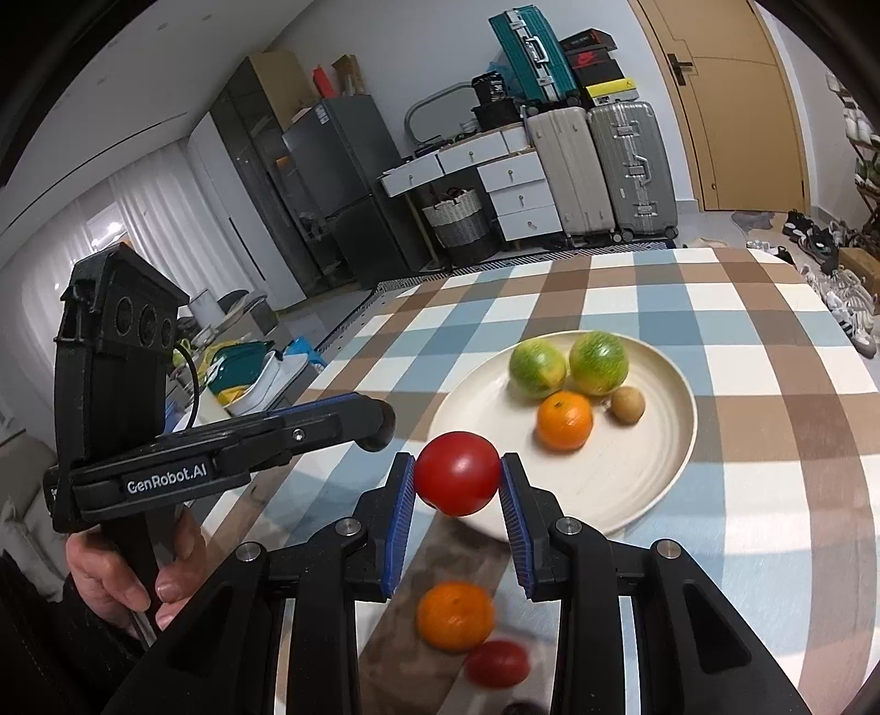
**Question:** Would the centre of the photo get closer to the brown fruit near (627, 400) if the brown fruit near (627, 400) were nudged slightly leftward?
**Answer:** yes

**Question:** Considering only the red tomato near (456, 477) and the brown fruit near (627, 400), is the red tomato near (456, 477) in the foreground or the background?
**Answer:** the foreground

**Question:** If a vertical line swept across the image from right to left, which would it hit last: the red tomato near (456, 477) or the brown fruit near (627, 400)?
**Answer:** the red tomato

